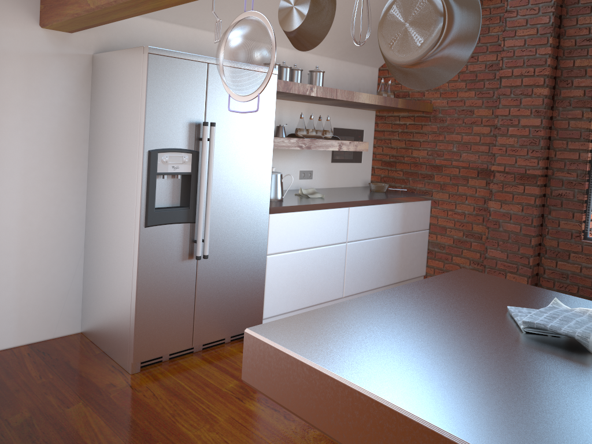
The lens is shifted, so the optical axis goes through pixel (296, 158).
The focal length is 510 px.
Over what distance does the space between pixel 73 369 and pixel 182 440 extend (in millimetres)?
923

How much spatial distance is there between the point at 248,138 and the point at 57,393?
1.69m

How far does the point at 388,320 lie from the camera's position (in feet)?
4.27

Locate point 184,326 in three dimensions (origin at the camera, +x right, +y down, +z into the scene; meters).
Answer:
(-0.65, 0.98, 2.95)

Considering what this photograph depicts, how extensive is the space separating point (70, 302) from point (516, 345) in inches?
112

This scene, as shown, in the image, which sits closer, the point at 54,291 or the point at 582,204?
the point at 54,291

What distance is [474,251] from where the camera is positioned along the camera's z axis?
442 centimetres

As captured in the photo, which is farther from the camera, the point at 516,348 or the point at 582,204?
the point at 582,204

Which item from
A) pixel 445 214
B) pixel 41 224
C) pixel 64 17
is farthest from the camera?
pixel 445 214

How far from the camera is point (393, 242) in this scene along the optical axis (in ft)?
14.3

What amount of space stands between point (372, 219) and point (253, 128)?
1462 mm

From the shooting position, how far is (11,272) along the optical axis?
2956mm

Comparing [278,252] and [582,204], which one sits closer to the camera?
[278,252]

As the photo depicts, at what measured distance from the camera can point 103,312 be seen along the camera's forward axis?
3020 mm

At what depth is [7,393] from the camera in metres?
2.50

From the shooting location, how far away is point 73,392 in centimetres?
255

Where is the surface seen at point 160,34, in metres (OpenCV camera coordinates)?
(-0.93, -0.85, 3.48)

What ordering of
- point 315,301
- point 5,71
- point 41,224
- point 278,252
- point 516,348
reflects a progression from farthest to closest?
point 315,301 > point 278,252 > point 41,224 > point 5,71 > point 516,348

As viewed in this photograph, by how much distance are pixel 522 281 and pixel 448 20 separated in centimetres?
353

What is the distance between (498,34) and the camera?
14.1 ft

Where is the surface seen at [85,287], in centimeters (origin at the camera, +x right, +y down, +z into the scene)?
(-133, 82, 322)

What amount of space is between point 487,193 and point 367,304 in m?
3.25

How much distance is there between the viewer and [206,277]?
3.03 metres
